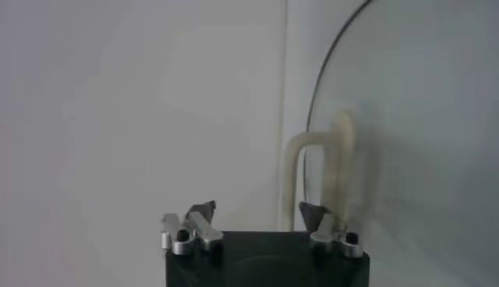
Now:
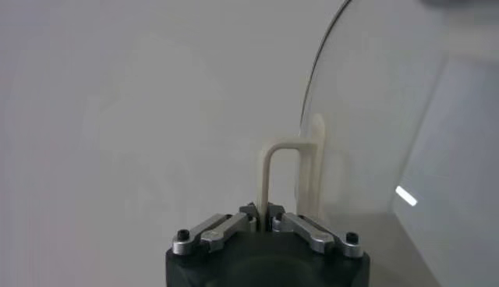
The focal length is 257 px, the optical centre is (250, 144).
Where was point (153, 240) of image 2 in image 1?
out of view
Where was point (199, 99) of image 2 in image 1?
[0, 115]
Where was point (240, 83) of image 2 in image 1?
[50, 91]
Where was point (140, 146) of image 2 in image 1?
out of view
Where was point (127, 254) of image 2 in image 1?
out of view
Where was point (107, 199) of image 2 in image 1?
out of view
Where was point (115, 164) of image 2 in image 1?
out of view
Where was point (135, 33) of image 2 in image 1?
out of view
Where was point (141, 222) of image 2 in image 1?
out of view
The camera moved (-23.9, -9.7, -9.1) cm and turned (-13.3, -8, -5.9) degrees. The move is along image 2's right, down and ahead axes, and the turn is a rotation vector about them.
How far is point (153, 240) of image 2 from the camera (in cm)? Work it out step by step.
Match in image 1: out of view, so can't triangulate
Estimated depth ≈ 69.8 cm
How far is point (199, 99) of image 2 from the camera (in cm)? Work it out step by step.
Match in image 1: (0, 115)
Lens distortion: small
Without the rotation = (0, 115) rotated by (13.3, 8, 5.9) degrees = (56, 36)
Disparity in x = 56 - 199 = -143 px
Pixels from centre = 56 - 250 = -194 px
Depth = (focal length * move right - pixels from centre * move ahead) / disparity = (257 * (-23.9) - (-194) * (-9.1)) / (-143) = (-6142.3 - 1765.4) / (-143) = -7907.7 / (-143) = 55.3 cm
